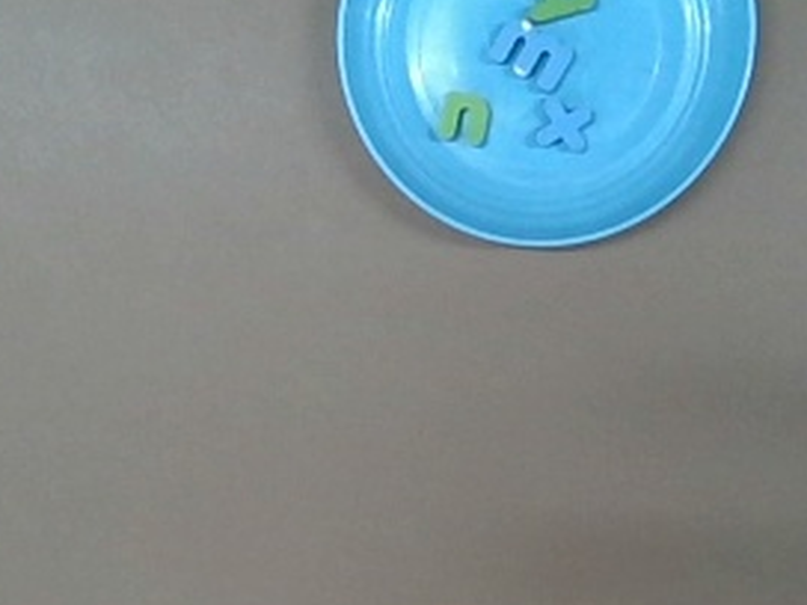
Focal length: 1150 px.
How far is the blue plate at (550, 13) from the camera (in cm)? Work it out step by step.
Physical span ~ 19.9 cm
Edge pixels: (339, 31), (755, 31)
Apparent span = 755 - 339 = 416 px
Distance = focal length * physical span / apparent span = 1150 * 19.9 / 416 = 55.0 cm
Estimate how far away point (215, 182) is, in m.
0.593
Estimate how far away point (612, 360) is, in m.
0.600
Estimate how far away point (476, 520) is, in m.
0.619
